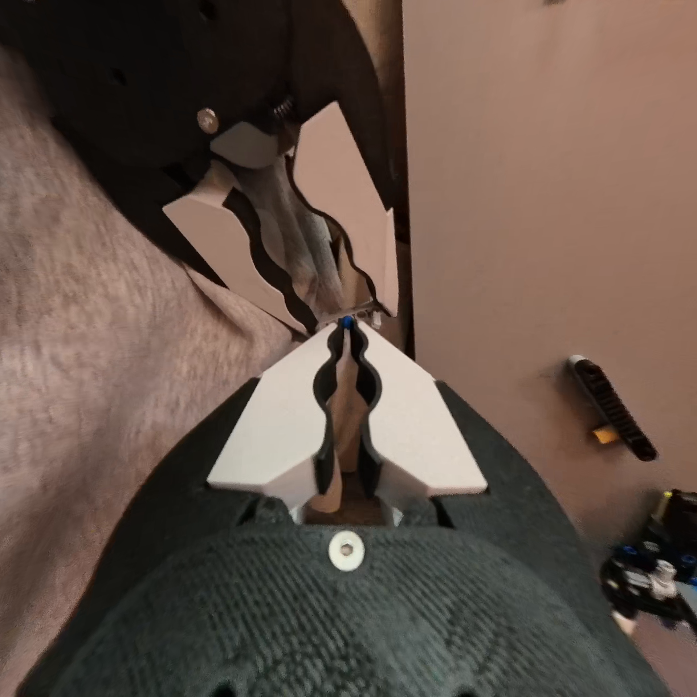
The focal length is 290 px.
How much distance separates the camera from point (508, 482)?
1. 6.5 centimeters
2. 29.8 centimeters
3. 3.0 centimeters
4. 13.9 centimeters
1
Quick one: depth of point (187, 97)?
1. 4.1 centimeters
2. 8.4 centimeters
2
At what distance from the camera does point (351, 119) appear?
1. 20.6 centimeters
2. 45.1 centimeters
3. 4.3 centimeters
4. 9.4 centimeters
4
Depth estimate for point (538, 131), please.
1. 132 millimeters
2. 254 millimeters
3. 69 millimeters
1
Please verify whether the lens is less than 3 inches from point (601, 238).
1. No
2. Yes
1
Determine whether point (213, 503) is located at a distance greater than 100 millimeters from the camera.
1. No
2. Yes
1
